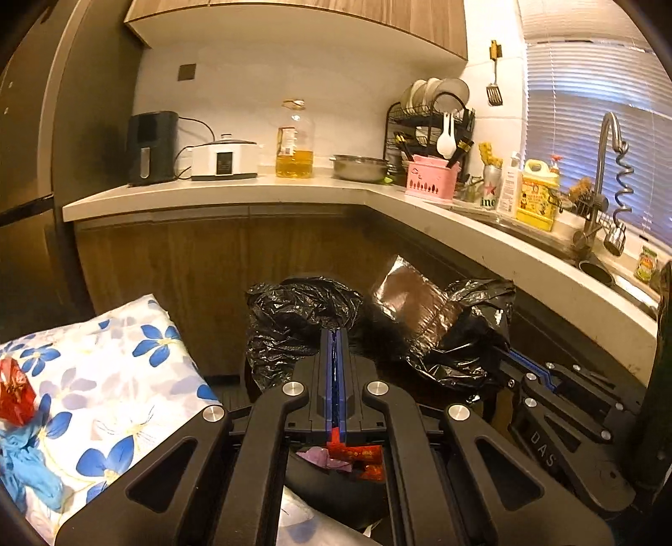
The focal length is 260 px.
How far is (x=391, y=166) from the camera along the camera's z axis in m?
1.09

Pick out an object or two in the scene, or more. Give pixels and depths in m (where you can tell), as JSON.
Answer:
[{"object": "brown foil wrapper", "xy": [414, 303]}, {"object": "oil bottle", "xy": [295, 141], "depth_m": 0.927}, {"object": "red wrapper", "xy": [15, 393]}, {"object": "dish rack", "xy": [433, 114], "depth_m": 0.867}, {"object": "white cooker", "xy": [225, 160], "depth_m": 0.787}, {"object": "floral cloth", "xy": [109, 378]}]

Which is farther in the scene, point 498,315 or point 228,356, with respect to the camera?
point 228,356

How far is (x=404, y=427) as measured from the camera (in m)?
0.06

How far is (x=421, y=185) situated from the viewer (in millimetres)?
736

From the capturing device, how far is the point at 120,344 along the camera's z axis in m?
0.27

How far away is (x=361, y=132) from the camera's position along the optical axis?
47.11 inches

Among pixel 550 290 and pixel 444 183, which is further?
pixel 444 183

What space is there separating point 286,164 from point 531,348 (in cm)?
99.3

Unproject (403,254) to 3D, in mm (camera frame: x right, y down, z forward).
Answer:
(170, -49, 619)

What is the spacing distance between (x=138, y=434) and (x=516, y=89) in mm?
1360

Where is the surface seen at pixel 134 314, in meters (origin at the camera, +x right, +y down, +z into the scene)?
(-0.345, 0.068, 0.347)

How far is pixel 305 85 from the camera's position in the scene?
3.331 feet

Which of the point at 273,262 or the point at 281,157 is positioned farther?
the point at 281,157

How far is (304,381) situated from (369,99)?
4.682ft

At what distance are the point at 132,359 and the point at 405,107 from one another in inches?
51.92

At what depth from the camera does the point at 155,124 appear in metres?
0.70

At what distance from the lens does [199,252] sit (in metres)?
0.68
